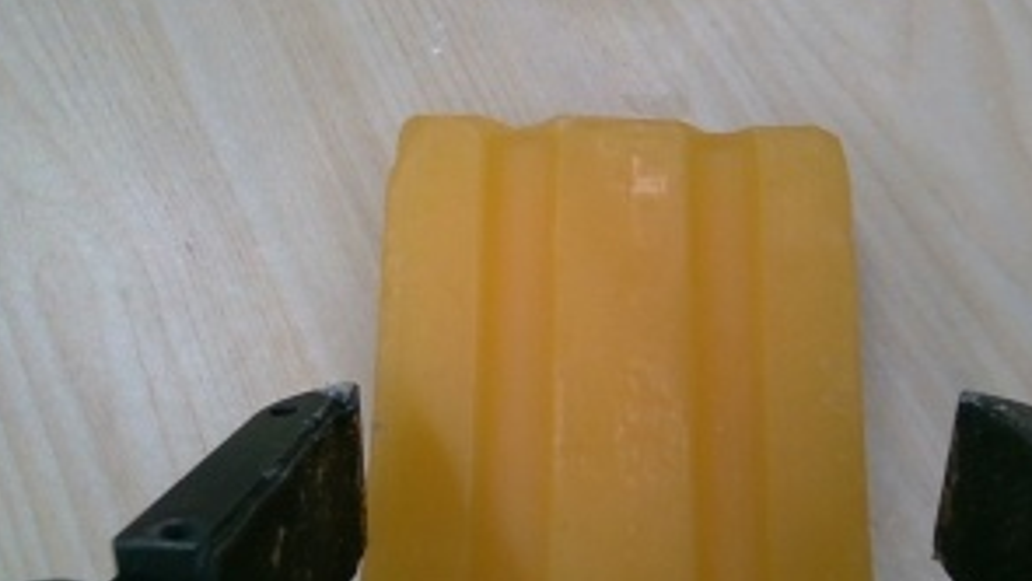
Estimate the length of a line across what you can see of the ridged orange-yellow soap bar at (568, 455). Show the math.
Physical span ≈ 7.1 cm
Edge pixels: (372, 455), (862, 455)
Span in pixels = 862 - 372 = 490 px
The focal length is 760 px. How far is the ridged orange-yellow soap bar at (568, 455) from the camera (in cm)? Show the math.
Depth = focal length · physical span / span in pixels = 760 · 7.1 / 490 = 11.0 cm
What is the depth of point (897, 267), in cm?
15.0
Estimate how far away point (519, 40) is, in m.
0.153
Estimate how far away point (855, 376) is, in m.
0.112
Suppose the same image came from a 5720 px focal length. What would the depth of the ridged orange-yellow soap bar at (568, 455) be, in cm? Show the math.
Depth = focal length · physical span / span in pixels = 5720 · 7.1 / 490 = 82.9 cm
